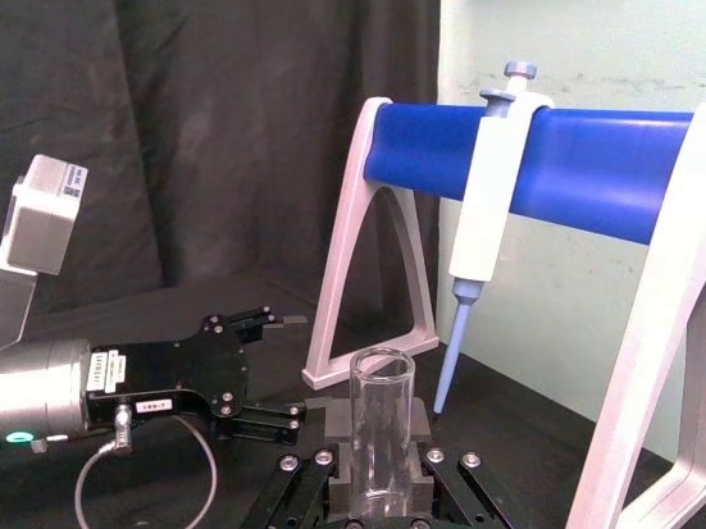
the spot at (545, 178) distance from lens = 31.4 centimeters
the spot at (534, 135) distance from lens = 32.0 centimeters
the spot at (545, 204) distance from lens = 31.5 centimeters
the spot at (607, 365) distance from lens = 76.6 centimeters
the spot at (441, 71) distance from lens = 85.6 centimeters
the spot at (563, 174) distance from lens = 30.6 centimeters
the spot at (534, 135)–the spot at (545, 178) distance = 2.9 centimeters
